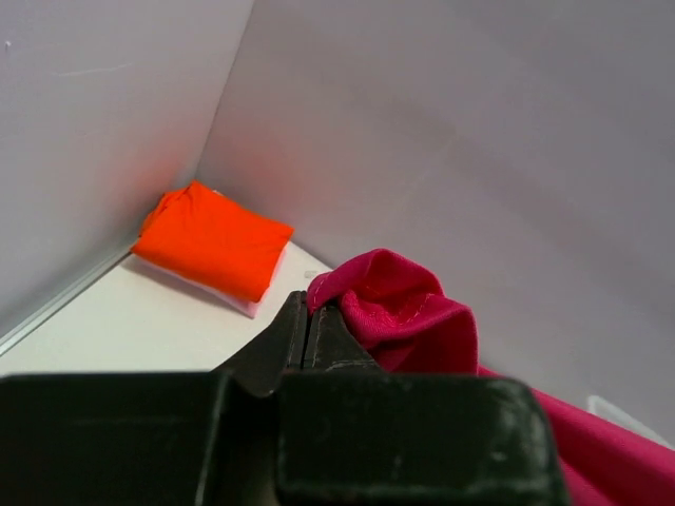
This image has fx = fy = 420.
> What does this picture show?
It shows a dark gripper pinching deep pink fabric, with a small stack of folded cloth, orange on top, in the corner of a white surface behind it.
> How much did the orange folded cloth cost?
Can't tell from the photo.
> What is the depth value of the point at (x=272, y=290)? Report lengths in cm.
76.9
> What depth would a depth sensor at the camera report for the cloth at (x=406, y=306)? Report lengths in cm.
13.5
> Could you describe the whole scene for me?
A dark gripper is holding a bunched-up piece of deep pink fabric, which trails off toward the lower right. Behind it, a bright orange folded cloth sits on top of a paler pink one on a white surface. Plain grey walls meet in a corner at the back.
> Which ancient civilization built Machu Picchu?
The Inca built Machu Picchu in the 15th century.
